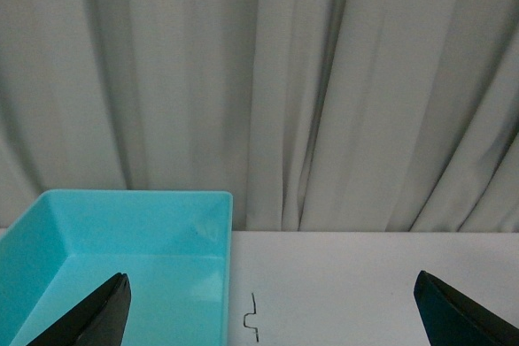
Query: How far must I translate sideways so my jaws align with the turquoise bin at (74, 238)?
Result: 22.9cm left
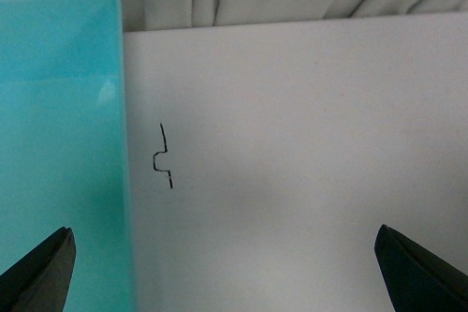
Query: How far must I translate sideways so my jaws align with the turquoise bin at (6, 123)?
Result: 19.1cm left
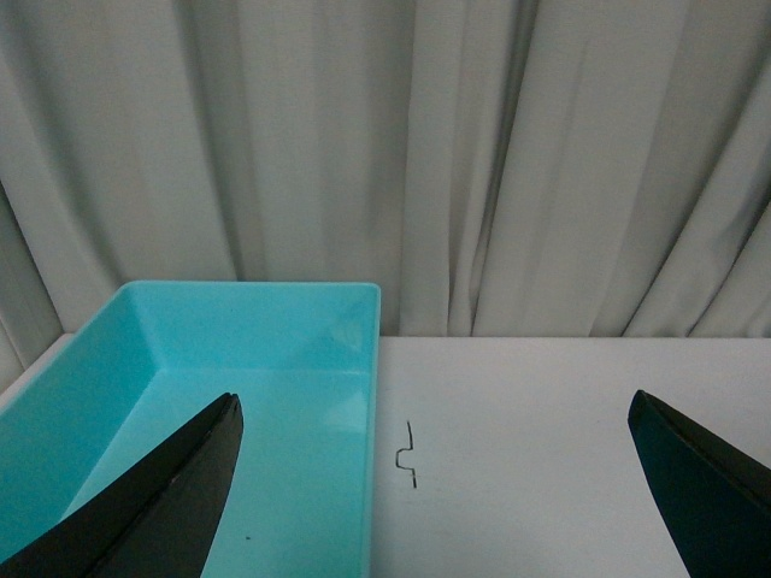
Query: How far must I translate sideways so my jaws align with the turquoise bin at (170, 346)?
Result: 22.5cm left
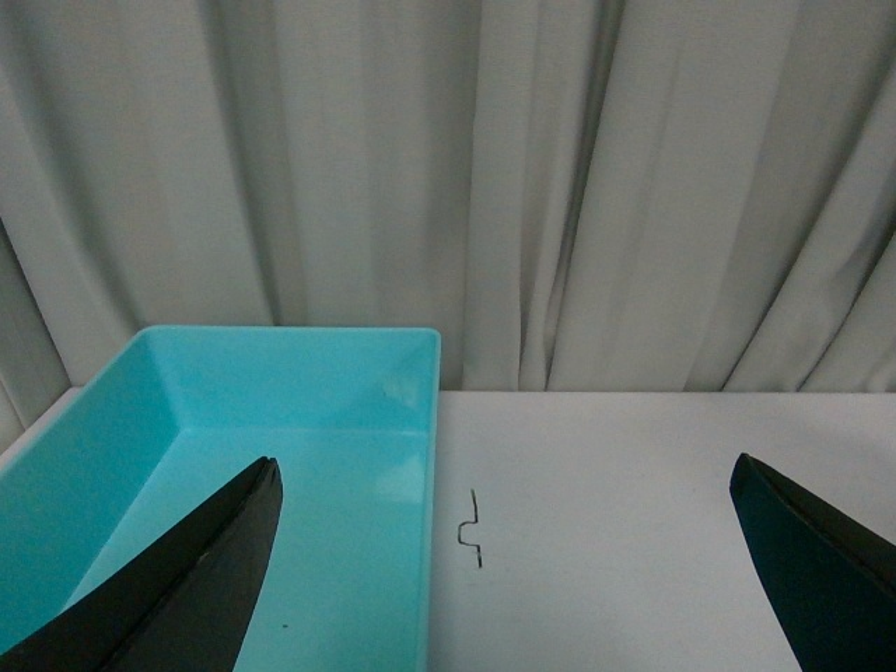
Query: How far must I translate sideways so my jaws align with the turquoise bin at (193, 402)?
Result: 22.8cm left
